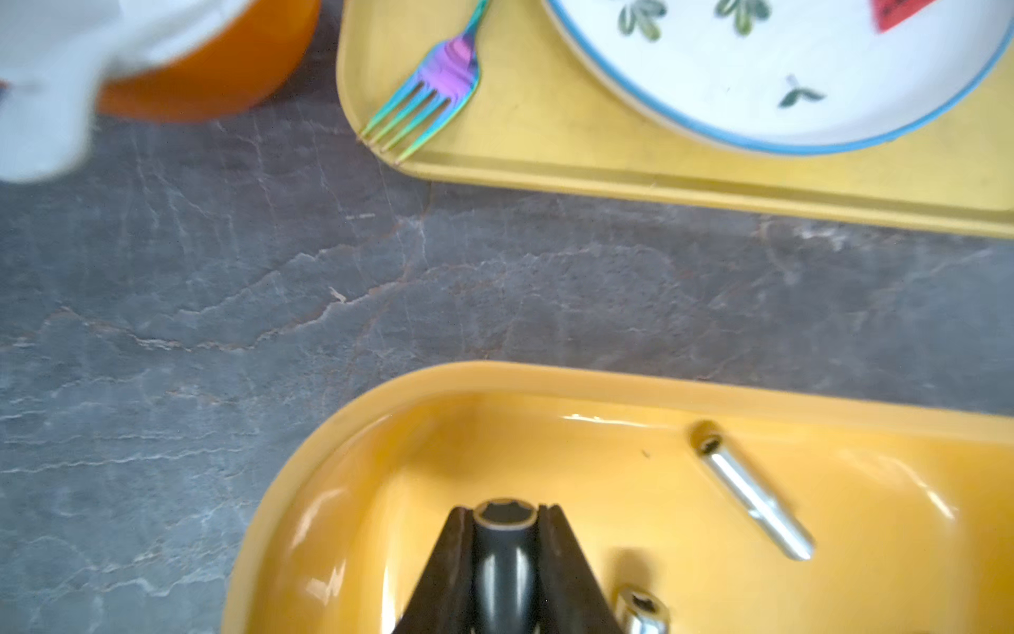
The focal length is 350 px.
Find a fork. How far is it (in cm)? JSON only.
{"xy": [434, 87], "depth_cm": 13.8}
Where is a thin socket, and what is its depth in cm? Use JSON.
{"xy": [752, 494], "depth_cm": 12.7}
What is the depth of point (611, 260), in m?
0.144
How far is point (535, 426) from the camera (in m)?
0.133
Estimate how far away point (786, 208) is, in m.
0.133
